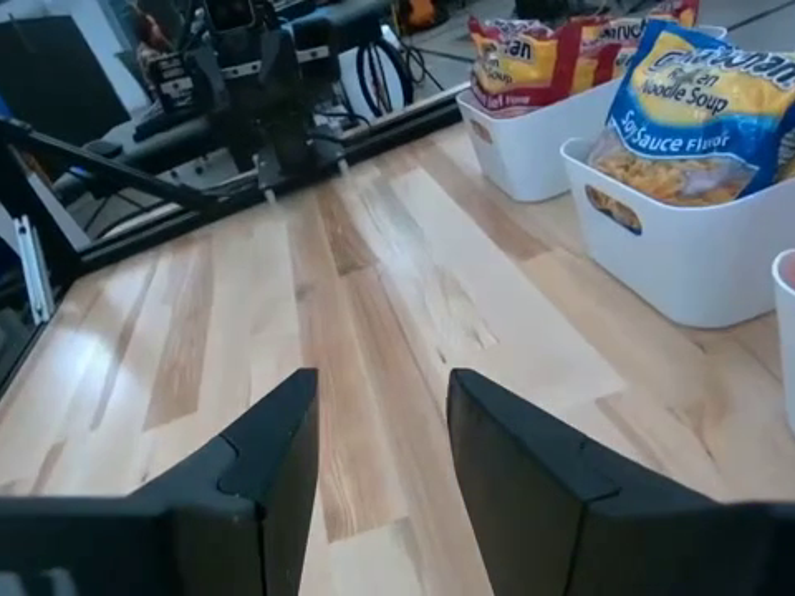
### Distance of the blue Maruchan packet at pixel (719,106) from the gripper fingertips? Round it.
25 cm

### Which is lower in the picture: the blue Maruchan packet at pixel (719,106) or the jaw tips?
the jaw tips

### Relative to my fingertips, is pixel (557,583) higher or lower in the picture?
lower

